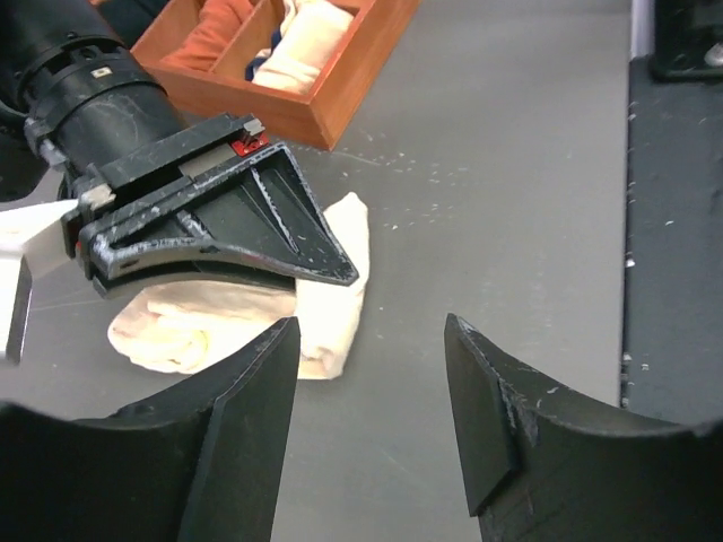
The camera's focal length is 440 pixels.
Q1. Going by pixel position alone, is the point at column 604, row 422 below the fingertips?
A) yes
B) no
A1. A) yes

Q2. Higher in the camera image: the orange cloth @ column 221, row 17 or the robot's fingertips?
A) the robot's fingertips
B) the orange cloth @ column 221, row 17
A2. B) the orange cloth @ column 221, row 17

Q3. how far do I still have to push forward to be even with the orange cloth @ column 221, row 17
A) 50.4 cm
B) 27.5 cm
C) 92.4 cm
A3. B) 27.5 cm

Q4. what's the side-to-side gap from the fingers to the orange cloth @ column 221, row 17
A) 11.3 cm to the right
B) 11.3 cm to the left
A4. B) 11.3 cm to the left

